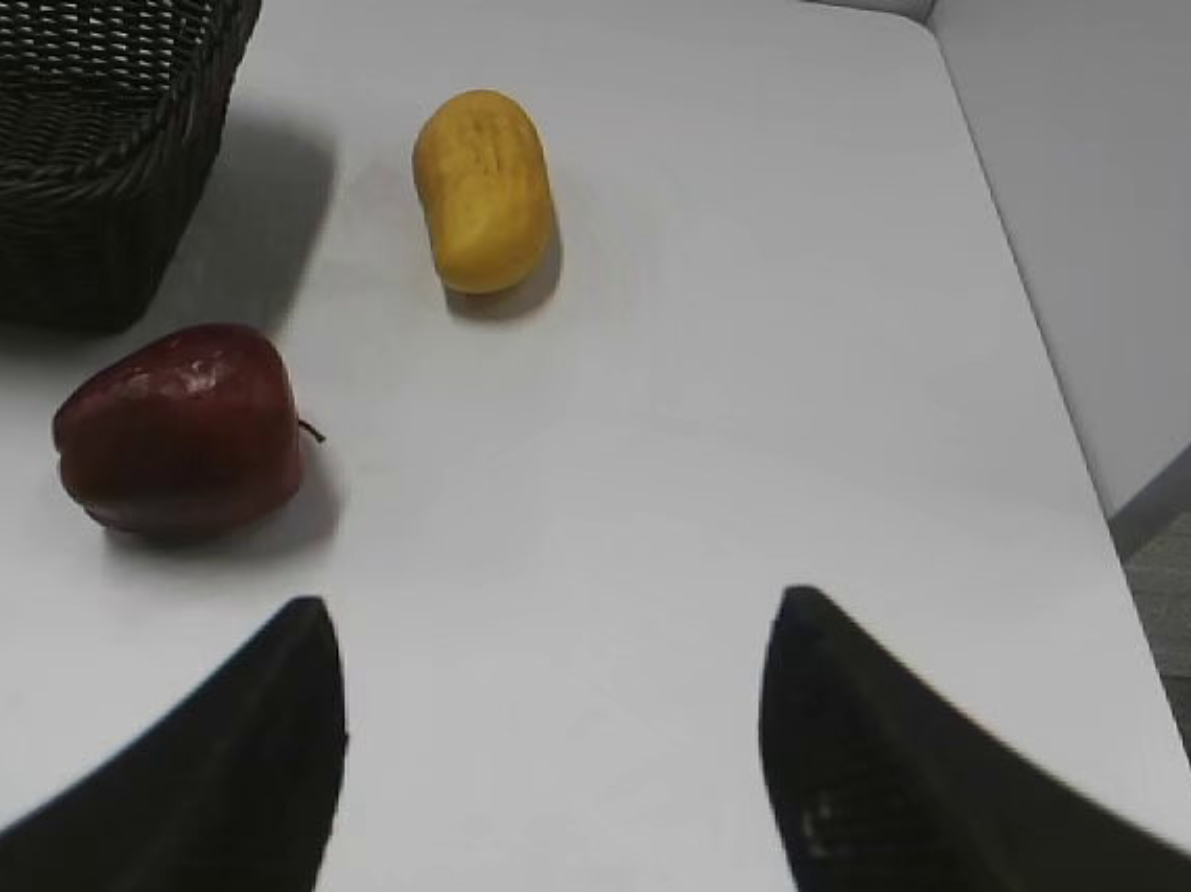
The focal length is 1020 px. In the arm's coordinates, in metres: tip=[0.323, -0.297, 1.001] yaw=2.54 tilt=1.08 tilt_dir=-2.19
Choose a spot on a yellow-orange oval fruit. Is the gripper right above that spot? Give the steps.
Yellow-orange oval fruit: pixel (485, 189)
Going straight down, the gripper lands: below the image
Gap right in the image: about -0.020 m
Gap up in the image: about 0.319 m
Image right, in the arm's axes = (cos(yaw), sin(yaw)) = (cos(2.54), sin(2.54)) = (-0.824, 0.566)
Image up, in the arm's axes = (-sin(yaw), cos(yaw)) = (-0.566, -0.824)
Move = gap right * image right + gap up * image up = -0.020 * (-0.824, 0.566) + 0.319 * (-0.566, -0.824) = (-0.164, -0.274) m
Goal = tip + move = (0.323, -0.297) + (-0.164, -0.274) = (0.159, -0.571) m
Length of the move = sqrt((-0.164)^2 + (-0.274)^2) = 0.319 m
Lined up (within 0.02 m)? 0.319 >= 0.02, so no
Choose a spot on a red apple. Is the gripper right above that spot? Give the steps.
Red apple: pixel (178, 429)
Going straight down, the gripper lands: below the image
Gap right in the image: about -0.116 m
Gap up in the image: about 0.163 m
Image right, in the arm's axes = (cos(yaw), sin(yaw)) = (cos(2.54), sin(2.54)) = (-0.824, 0.566)
Image up, in the arm's axes = (-sin(yaw), cos(yaw)) = (-0.566, -0.824)
Move = gap right * image right + gap up * image up = -0.116 * (-0.824, 0.566) + 0.163 * (-0.566, -0.824) = (0.003, -0.200) m
Goal = tip + move = (0.323, -0.297) + (0.003, -0.200) = (0.326, -0.497) m
Length of the move = sqrt(0.003^2 + (-0.200)^2) = 0.200 m
Lined up (within 0.02 m)? 0.200 >= 0.02, so no
